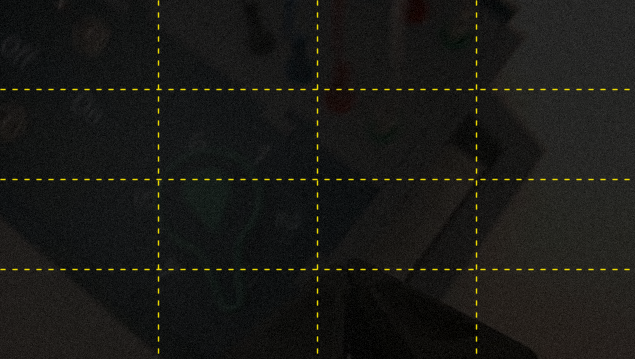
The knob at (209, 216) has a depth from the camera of 20cm.
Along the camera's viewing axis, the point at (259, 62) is 24cm out.
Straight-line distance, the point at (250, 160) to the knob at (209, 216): 4cm.
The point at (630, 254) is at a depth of 30cm.
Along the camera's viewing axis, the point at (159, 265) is 22cm out.
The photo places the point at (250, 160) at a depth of 23cm.
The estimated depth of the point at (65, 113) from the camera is 24cm.
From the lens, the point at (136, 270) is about 22cm away.
